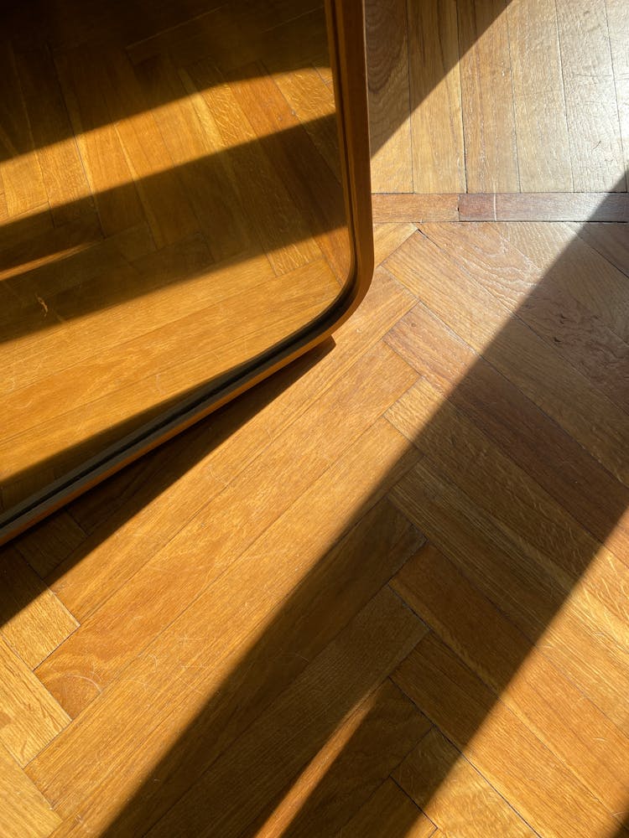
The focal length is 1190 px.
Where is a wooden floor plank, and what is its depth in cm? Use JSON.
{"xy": [163, 718], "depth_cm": 86.6}
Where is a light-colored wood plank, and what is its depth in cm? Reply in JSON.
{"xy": [224, 537], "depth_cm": 90.9}
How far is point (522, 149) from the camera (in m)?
1.023
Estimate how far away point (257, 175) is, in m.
0.796
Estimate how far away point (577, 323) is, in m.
0.958
